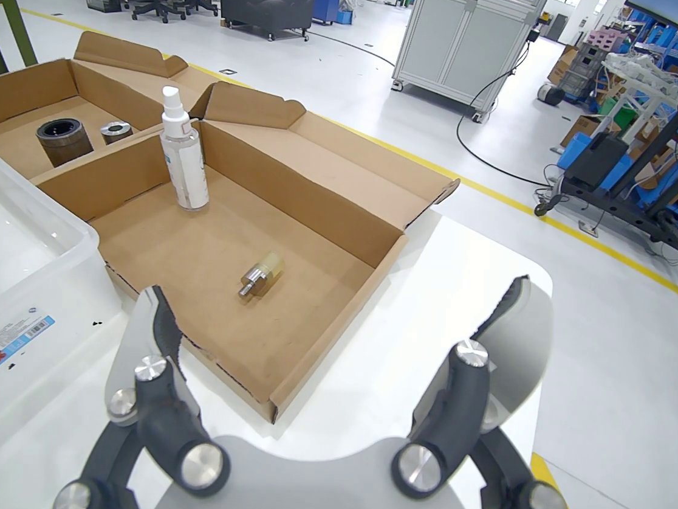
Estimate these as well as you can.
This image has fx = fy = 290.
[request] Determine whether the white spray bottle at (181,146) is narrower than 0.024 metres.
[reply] no
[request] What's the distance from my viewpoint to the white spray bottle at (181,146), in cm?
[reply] 31.5 centimetres
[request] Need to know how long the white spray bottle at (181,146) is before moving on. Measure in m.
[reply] 0.143 metres
